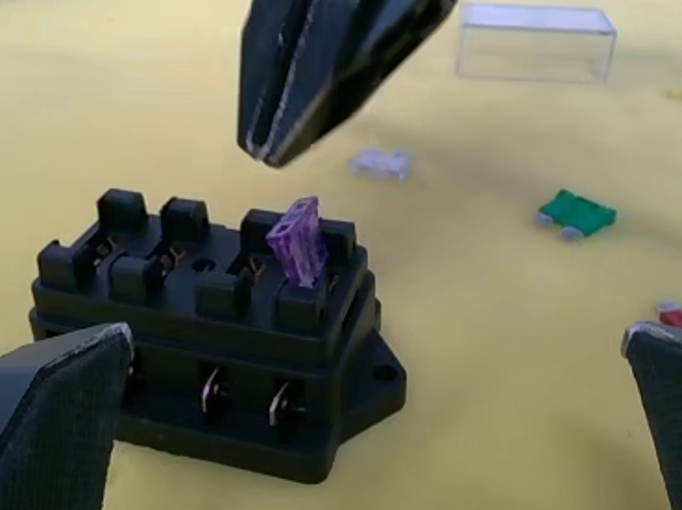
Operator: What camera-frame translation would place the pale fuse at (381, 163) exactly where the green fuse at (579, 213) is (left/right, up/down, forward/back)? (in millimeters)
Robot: right: 55 millimeters / down: 20 millimeters / back: 30 millimeters
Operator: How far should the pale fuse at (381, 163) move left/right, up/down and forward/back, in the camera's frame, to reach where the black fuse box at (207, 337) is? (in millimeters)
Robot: left: 42 millimeters / down: 51 millimeters / back: 104 millimeters
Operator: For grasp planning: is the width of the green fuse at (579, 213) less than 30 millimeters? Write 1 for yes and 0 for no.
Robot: 1
